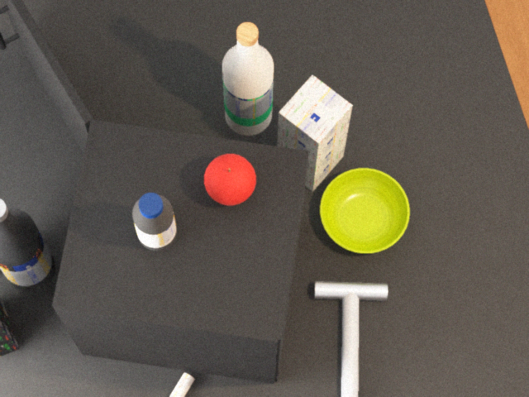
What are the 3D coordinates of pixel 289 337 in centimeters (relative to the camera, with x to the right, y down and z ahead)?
(3.8, 21.1, 201.9)

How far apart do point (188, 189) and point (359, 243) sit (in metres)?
0.379

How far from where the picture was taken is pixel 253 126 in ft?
6.845

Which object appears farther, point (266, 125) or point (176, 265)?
point (266, 125)

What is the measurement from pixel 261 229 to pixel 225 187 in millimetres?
84

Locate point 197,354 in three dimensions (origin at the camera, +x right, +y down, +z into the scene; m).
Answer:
(-0.095, 0.220, 1.872)

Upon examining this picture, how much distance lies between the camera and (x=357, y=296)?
2.018 meters

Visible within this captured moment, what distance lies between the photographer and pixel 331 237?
203.0cm

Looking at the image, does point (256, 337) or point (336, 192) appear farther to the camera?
point (336, 192)

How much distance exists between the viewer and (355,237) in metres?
2.065

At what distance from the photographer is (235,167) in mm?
1727

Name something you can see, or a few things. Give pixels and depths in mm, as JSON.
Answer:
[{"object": "box", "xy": [316, 127], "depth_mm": 1897}, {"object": "bottle", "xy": [248, 83], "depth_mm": 1938}]

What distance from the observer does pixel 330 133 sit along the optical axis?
6.268 feet

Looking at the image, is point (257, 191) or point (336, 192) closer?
point (257, 191)

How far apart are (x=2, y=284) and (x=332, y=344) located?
51.7 cm

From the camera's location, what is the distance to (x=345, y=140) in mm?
2035

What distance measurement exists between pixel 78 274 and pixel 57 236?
0.335 m

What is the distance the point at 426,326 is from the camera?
202.5cm
